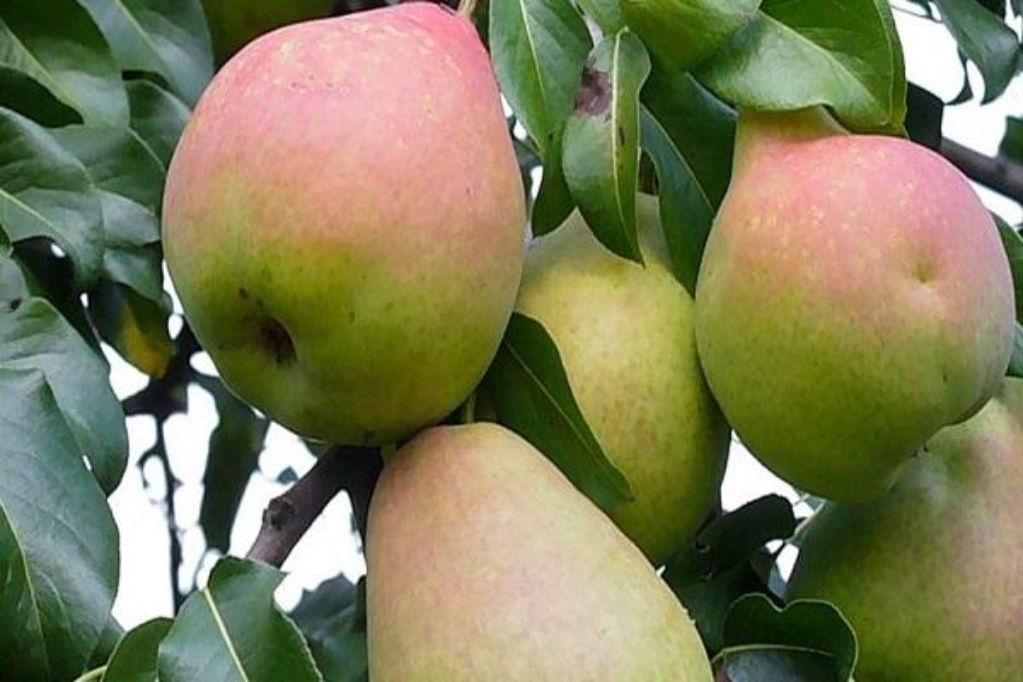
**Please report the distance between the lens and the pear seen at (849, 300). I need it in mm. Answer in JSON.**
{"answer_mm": 694}

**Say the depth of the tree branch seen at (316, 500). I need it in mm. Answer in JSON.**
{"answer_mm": 721}

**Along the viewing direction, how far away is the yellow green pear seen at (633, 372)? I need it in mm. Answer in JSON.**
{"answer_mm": 728}

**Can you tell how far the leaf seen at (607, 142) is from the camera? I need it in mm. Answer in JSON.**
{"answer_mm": 720}

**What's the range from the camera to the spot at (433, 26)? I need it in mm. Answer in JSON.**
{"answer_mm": 719}

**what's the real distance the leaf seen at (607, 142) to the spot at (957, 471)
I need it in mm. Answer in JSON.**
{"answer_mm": 125}

